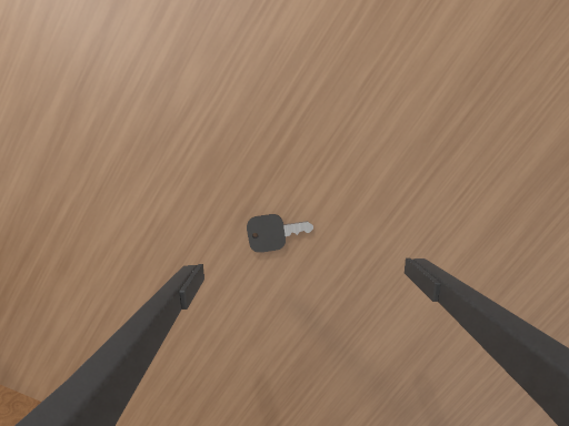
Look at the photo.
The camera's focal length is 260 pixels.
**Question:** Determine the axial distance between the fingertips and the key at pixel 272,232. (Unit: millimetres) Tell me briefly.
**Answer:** 49 mm in the pointing direction.

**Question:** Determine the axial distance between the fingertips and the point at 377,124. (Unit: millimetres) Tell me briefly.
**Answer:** 55 mm in the pointing direction.

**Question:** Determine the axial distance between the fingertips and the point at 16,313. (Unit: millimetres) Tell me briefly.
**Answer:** 48 mm in the pointing direction.

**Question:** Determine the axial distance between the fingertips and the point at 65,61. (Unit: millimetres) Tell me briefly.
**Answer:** 52 mm in the pointing direction.

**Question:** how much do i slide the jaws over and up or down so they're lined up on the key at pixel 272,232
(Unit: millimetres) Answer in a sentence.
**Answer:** 16 mm to the left and 1 mm up should do it.

